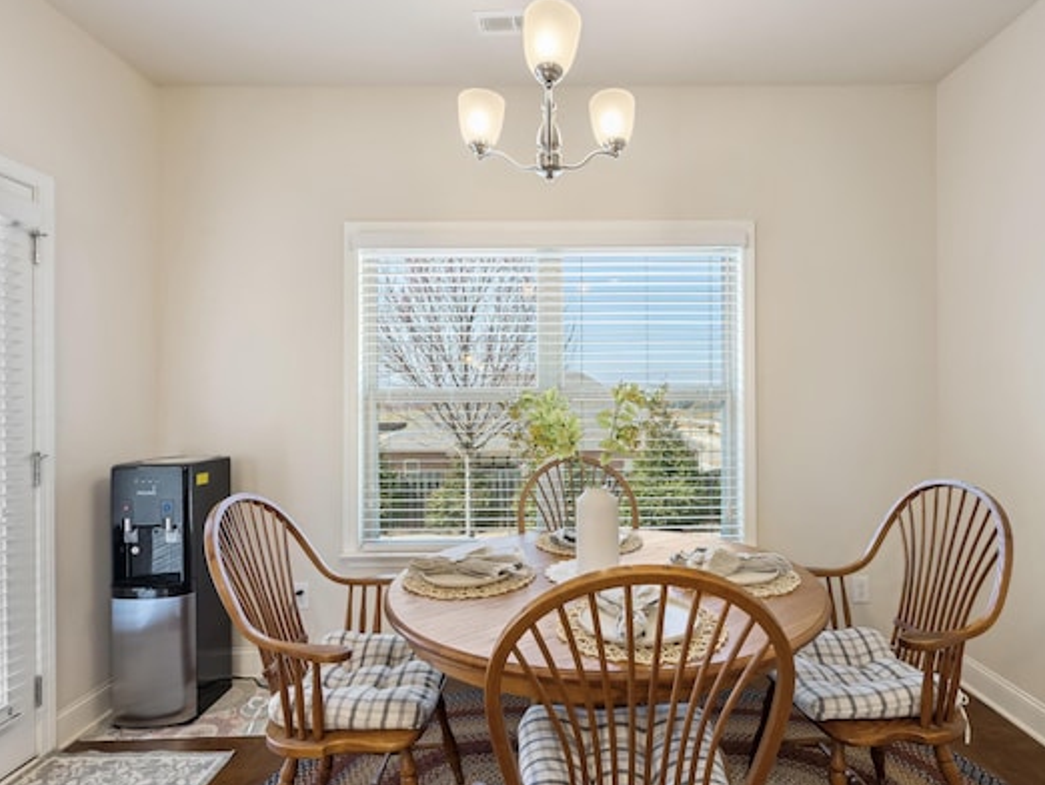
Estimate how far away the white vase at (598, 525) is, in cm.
168.5
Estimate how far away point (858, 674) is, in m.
1.75
